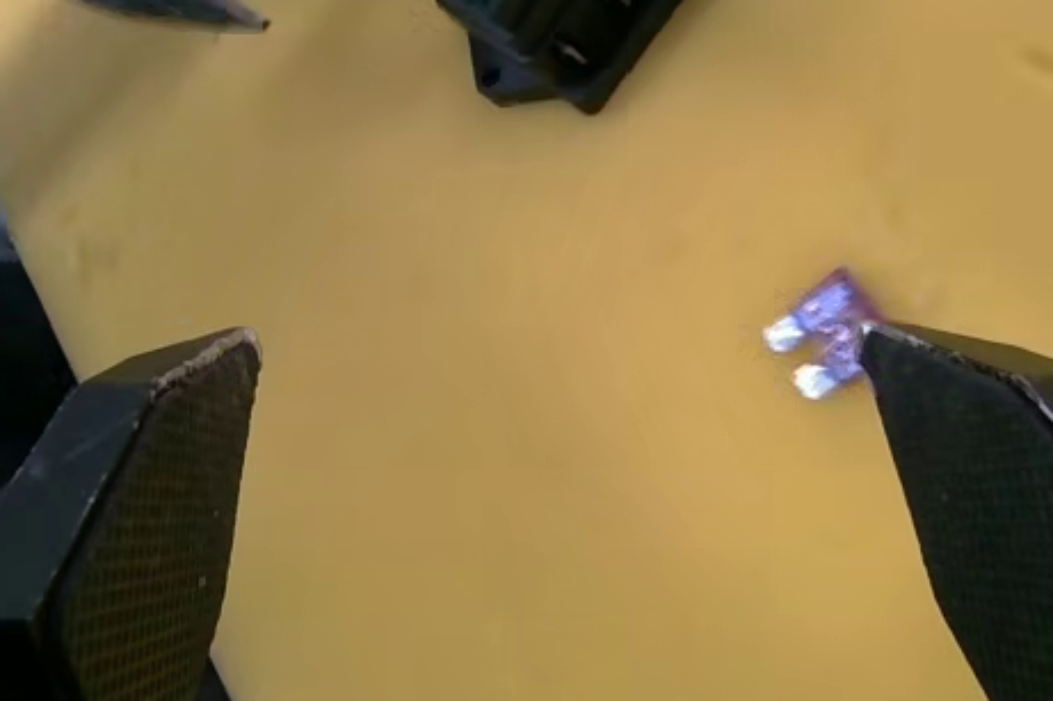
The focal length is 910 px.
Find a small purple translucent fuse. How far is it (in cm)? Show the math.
Pixel: (830, 316)
Endpoints: (802, 302), (859, 376)
Span in pixels = sqrt((859 - 802)**2 + (376 - 302)**2) = 93 px
Physical span ~ 1.6 cm
Depth = focal length * physical span / span in pixels = 910 * 1.6 / 93 = 15.7 cm
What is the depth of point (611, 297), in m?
0.184
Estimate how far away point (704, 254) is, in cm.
17.5
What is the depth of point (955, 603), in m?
0.085
